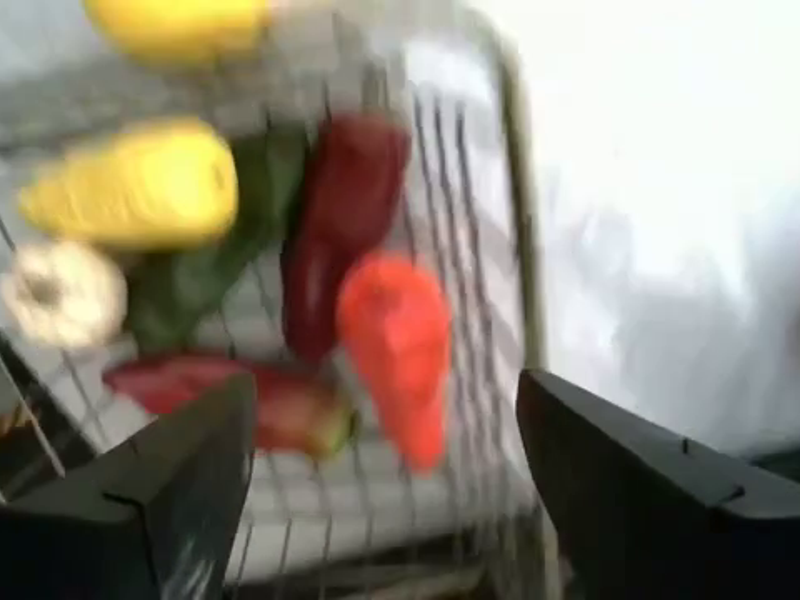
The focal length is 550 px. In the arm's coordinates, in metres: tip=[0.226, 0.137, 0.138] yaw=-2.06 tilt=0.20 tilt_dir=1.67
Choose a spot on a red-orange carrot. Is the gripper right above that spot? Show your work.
Red-orange carrot: at (394, 347)
Going straight down, the gripper lands at: (415, 208)
Offset right in the image ≈ -0.004 m
Offset up in the image ≈ -0.036 m
Image right, in the arm's axes = (cos(yaw), sin(yaw)) = (cos(-2.06), sin(-2.06)) = (-0.470, -0.883)
Image up, in the arm's axes = (-sin(yaw), cos(yaw)) = (0.883, -0.470)
Move = offset right × image right + offset up × image up = -0.004 × (-0.470, -0.883) + (-0.036) × (0.883, -0.470) = (-0.030, 0.020) m
Target = tip + move = (0.226, 0.137) + (-0.030, 0.020) = (0.196, 0.157) m
Length of the move = √((-0.030)² + 0.020²) = 0.036 m
Lined up (within 0.02 m)? 0.036 ≥ 0.02, so no
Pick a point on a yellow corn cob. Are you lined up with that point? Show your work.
Yellow corn cob: at (140, 184)
Going straight down, the gripper lands at: (415, 208)
Offset right in the image ≈ -0.083 m
Offset up in the image ≈ 0.024 m
Image right, in the arm's axes = (cos(yaw), sin(yaw)) = (cos(-2.06), sin(-2.06)) = (-0.470, -0.883)
Image up, in the arm's axes = (-sin(yaw), cos(yaw)) = (0.883, -0.470)
Move = offset right × image right + offset up × image up = -0.083 × (-0.470, -0.883) + 0.024 × (0.883, -0.470) = (0.060, 0.062) m
Target = tip + move = (0.226, 0.137) + (0.060, 0.062) = (0.286, 0.199) m
Length of the move = √(0.060² + 0.062²) = 0.086 m
Lined up (within 0.02 m)? 0.086 ≥ 0.02, so no
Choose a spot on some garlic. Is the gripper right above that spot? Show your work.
Garlic: at (62, 292)
Going straight down, the gripper lands at: (415, 208)
Offset right in the image ≈ -0.120 m
Offset up in the image ≈ -0.016 m
Image right, in the arm's axes = (cos(yaw), sin(yaw)) = (cos(-2.06), sin(-2.06)) = (-0.470, -0.883)
Image up, in the arm's axes = (-sin(yaw), cos(yaw)) = (0.883, -0.470)
Move = offset right × image right + offset up × image up = -0.120 × (-0.470, -0.883) + (-0.016) × (0.883, -0.470) = (0.042, 0.113) m
Target = tip + move = (0.226, 0.137) + (0.042, 0.113) = (0.268, 0.250) m
Length of the move = √(0.042² + 0.113²) = 0.121 m
Lined up (within 0.02 m)? 0.121 ≥ 0.02, so no
